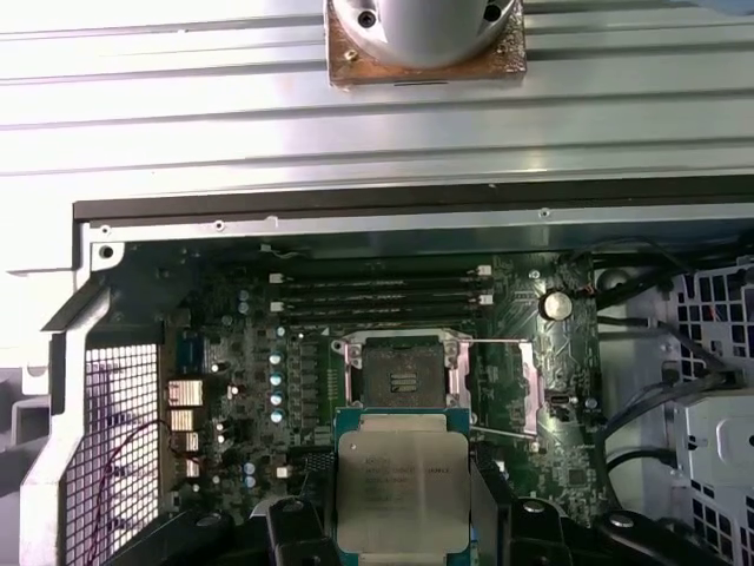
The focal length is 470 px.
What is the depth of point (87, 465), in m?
0.233
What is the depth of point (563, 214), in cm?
19.5
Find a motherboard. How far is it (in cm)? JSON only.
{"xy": [289, 341], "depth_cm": 34.2}
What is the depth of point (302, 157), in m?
0.376
